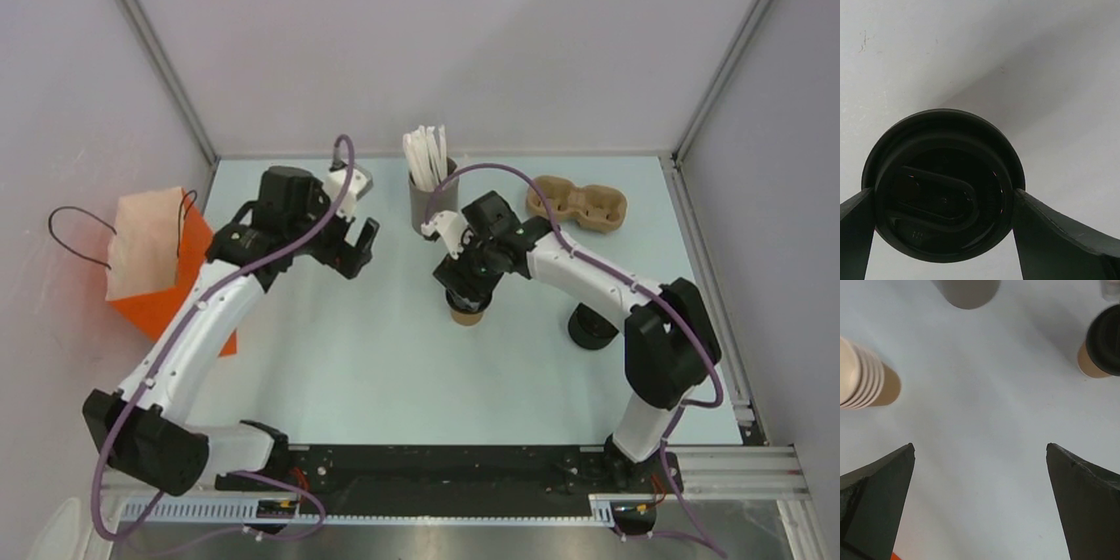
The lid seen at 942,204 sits 6 mm from the gripper's fingertips.
